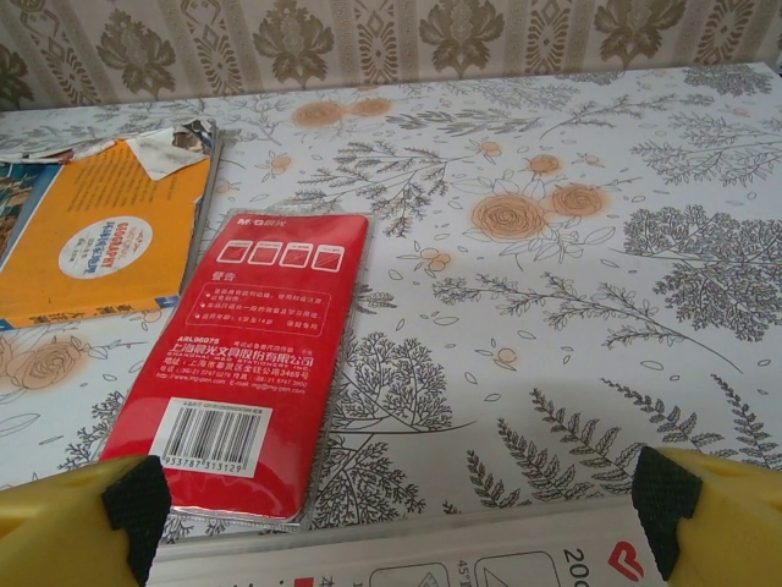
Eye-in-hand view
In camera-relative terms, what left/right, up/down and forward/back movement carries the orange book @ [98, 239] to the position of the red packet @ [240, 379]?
4.1 in right, 2.6 in down, 2.9 in back
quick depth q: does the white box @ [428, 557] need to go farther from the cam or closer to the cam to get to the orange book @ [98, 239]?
farther
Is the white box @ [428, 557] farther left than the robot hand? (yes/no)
no
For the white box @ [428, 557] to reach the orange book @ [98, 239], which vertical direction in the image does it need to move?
up
